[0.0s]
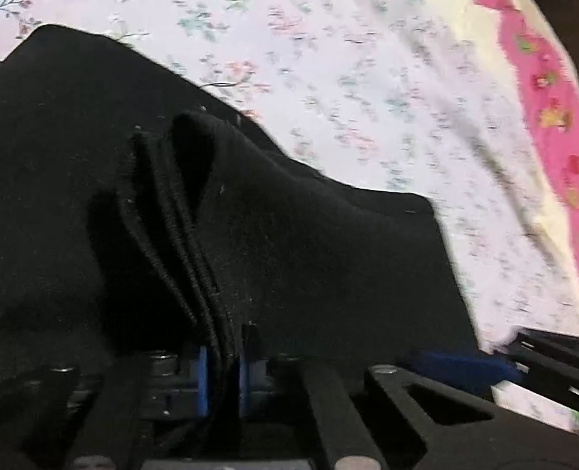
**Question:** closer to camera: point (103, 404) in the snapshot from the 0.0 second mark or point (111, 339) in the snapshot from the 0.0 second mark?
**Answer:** point (103, 404) in the snapshot from the 0.0 second mark

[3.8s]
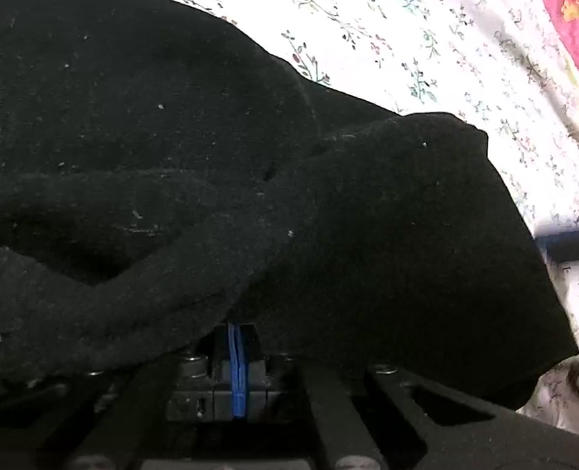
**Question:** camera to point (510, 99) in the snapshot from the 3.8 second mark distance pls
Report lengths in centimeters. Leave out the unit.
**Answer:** 40.7

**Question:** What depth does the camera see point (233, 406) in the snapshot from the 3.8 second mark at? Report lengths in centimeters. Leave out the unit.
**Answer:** 9.9

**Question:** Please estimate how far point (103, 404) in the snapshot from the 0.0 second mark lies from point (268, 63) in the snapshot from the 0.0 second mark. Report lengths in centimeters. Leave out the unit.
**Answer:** 28.4

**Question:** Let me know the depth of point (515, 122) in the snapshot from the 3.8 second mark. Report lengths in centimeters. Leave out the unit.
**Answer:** 39.1

